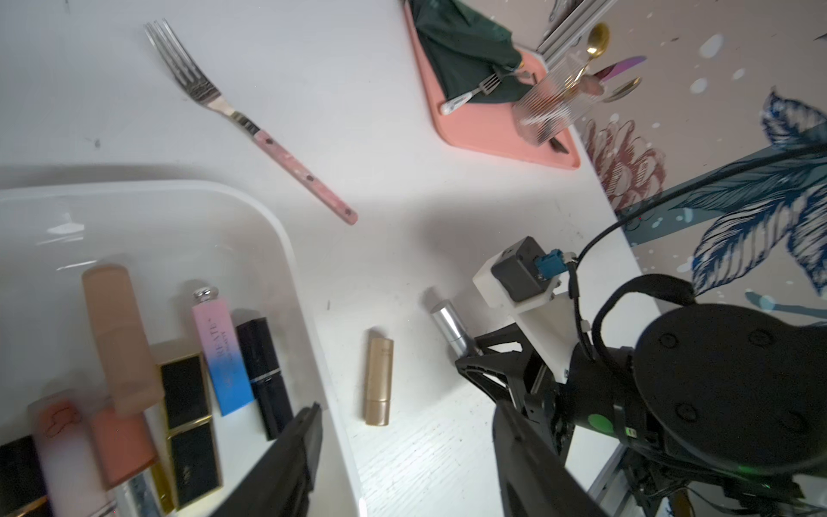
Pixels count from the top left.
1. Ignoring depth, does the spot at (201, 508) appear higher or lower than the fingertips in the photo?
The spot at (201, 508) is lower in the photo.
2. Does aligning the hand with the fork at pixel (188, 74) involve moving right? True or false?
False.
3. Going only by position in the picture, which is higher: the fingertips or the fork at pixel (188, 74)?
In the picture, the fork at pixel (188, 74) appears higher than the fingertips.
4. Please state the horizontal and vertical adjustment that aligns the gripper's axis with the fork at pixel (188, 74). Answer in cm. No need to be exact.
You'd move 19 centimeters to the left and 10 centimeters up.
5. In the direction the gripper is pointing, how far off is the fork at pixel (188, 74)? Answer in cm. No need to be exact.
About 23 centimeters, forward only.
